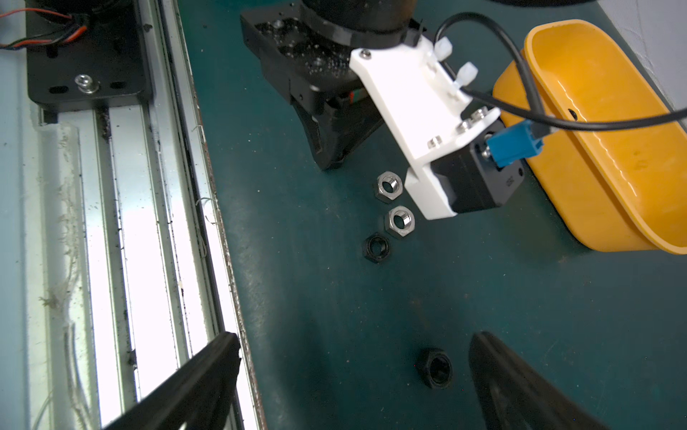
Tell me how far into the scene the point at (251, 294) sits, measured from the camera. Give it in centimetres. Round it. 18 cm
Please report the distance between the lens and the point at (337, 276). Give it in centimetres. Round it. 20 cm
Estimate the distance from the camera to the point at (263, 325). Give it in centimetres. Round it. 17 cm
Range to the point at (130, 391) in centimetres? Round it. 14 cm
